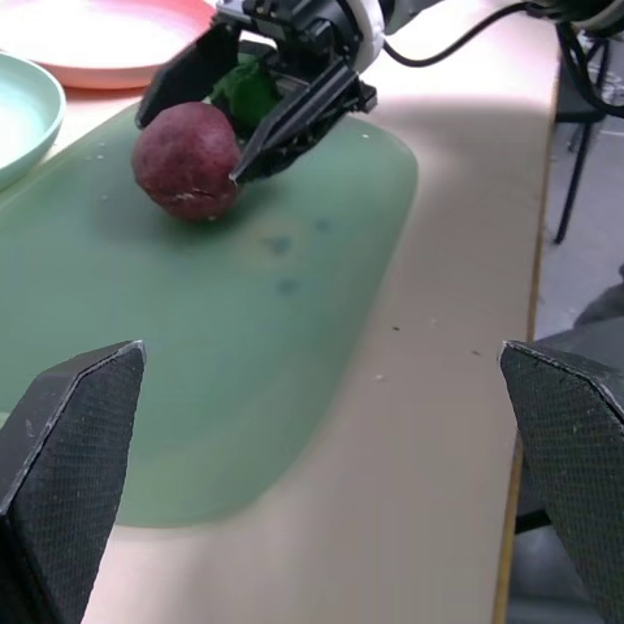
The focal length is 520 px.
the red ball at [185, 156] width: 5.0 centimetres
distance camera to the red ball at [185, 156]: 23.5 centimetres
